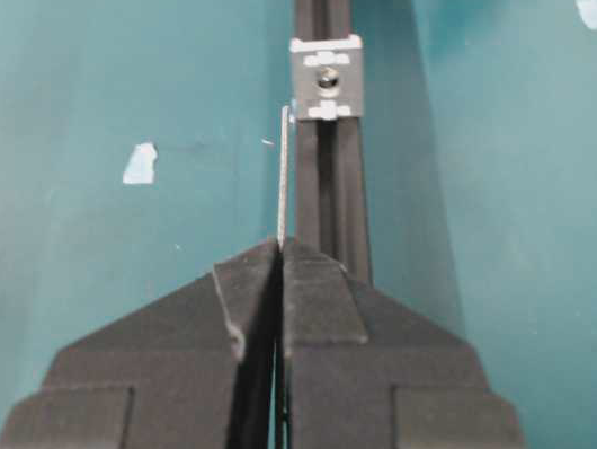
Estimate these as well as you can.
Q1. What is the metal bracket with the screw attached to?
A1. It is mounted on the dark slotted rail.

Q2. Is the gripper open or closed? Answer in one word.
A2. Closed

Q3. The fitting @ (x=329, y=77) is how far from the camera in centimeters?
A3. approx. 20.6 cm

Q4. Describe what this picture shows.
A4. A dark gripper holds a thin, light-coloured rod upright beside a dark rail with a silver bracket, over a teal surface with a few pale scraps.

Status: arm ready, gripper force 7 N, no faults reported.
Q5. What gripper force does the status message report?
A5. 7 N

